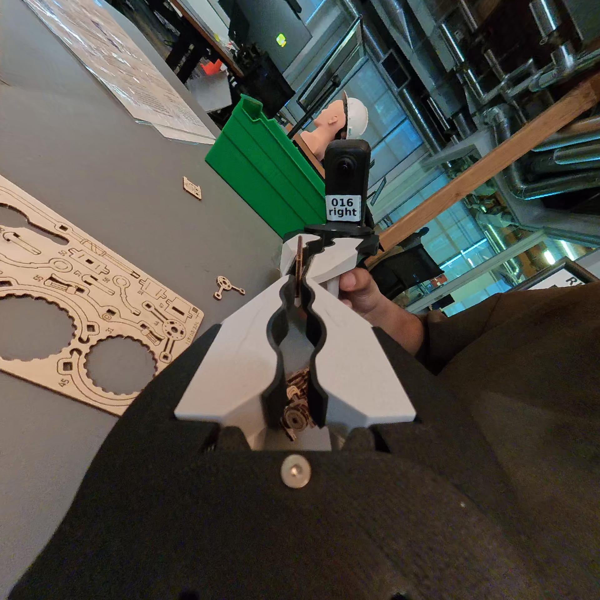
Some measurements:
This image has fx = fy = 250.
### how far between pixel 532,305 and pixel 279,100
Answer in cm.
326.0 cm

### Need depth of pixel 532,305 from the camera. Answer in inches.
13.3 in

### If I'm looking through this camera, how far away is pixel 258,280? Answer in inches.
11.8 in

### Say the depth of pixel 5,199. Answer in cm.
13.3 cm

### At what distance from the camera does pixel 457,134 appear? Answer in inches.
177.7 in

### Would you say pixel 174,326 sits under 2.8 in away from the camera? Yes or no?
No

